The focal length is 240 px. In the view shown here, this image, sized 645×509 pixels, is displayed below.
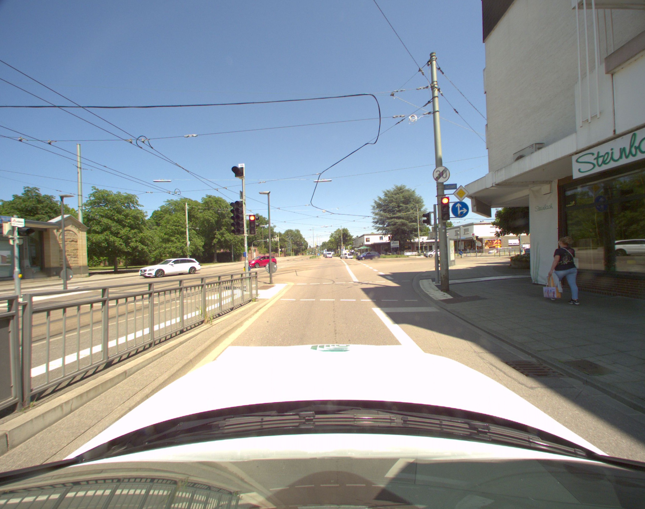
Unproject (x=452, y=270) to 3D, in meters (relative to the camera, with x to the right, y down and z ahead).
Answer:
(8.11, 1.11, 15.60)

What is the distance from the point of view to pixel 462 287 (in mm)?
8921

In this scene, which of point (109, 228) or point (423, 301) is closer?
point (423, 301)

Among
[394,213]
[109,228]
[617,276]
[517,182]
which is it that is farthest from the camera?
[394,213]

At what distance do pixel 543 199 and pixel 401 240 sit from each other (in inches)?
2206

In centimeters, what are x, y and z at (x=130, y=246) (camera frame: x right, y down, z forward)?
(-2096, -67, 2571)

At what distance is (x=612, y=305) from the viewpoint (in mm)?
5231

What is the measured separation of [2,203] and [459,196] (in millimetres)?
42716

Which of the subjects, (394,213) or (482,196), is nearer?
(482,196)

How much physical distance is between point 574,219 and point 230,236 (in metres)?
50.0

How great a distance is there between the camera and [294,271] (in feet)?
69.7

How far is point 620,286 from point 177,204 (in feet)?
192

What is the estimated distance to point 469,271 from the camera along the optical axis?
46.4ft

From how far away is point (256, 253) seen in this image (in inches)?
2831

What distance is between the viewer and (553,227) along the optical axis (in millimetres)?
7527

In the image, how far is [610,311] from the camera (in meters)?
4.83

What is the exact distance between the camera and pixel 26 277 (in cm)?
1754

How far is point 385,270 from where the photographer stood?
63.4 ft

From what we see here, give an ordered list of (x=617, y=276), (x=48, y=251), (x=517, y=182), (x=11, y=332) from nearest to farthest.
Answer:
1. (x=11, y=332)
2. (x=617, y=276)
3. (x=517, y=182)
4. (x=48, y=251)

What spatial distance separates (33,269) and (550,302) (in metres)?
29.8

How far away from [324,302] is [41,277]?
24635 mm

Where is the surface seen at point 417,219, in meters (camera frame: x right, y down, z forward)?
(22.31, -8.12, 59.54)

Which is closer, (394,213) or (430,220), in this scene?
(430,220)
